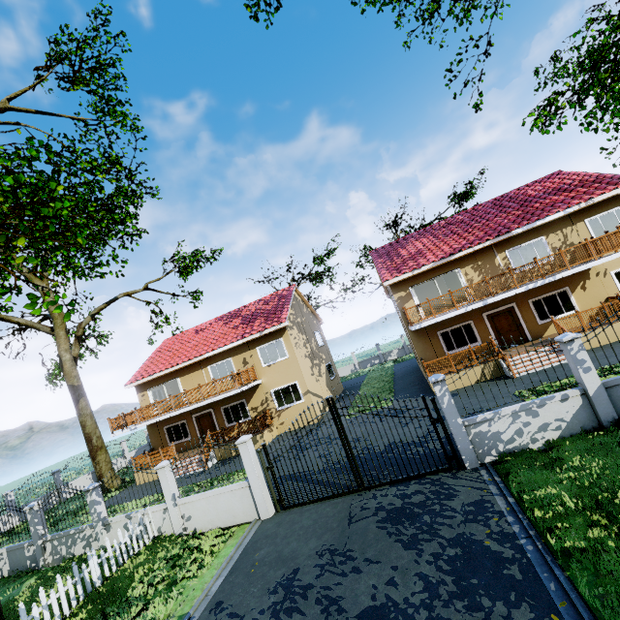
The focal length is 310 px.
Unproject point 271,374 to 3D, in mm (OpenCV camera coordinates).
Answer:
(-2563, 4315, 20766)

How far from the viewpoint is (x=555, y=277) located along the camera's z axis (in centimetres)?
1415

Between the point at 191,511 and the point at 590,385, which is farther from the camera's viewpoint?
the point at 191,511

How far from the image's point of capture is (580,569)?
4.66 meters

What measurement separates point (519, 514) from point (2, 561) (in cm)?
1906

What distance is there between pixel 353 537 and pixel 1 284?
18.0 metres

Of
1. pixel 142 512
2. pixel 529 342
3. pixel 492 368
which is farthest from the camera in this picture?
pixel 529 342

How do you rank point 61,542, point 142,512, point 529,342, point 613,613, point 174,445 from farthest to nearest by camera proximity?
point 174,445 → point 529,342 → point 61,542 → point 142,512 → point 613,613

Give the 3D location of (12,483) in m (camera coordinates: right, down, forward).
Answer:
(-61.62, 35.97, 64.12)

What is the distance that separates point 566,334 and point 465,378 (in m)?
8.58

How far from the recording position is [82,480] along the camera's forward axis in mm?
26141

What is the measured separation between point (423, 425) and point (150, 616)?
33.6 feet

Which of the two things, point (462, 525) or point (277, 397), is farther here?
point (277, 397)

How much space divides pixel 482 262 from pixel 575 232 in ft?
15.4

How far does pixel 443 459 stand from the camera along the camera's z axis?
934cm

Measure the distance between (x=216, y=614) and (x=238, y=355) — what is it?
51.4 ft

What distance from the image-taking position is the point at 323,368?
25.3 m

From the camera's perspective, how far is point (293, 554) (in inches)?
291

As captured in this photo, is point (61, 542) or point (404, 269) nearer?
point (61, 542)

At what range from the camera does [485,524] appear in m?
6.14

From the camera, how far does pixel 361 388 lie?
25609mm

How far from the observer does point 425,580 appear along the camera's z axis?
5.36 m

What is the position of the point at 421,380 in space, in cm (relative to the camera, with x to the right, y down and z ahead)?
(755, 474, 2092)
